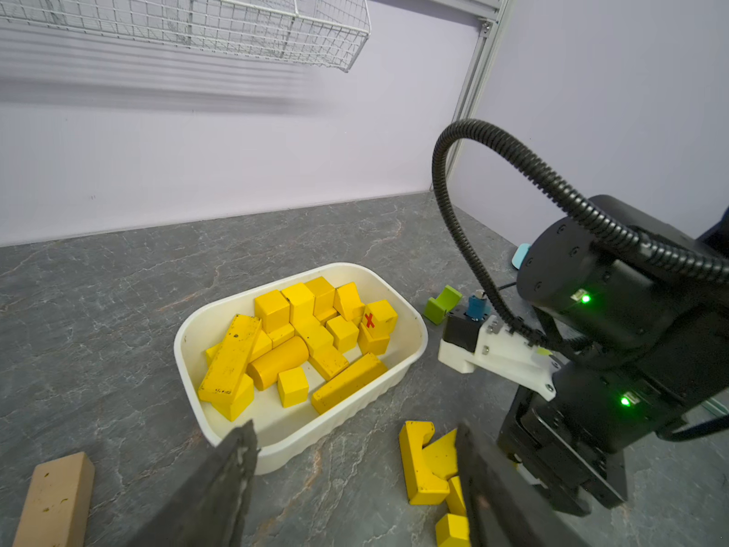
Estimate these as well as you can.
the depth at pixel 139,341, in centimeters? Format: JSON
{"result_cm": 33.7}
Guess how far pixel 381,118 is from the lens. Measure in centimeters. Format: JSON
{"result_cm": 70.3}
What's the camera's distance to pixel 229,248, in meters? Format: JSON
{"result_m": 0.497}
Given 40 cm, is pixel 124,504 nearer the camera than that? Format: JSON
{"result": true}
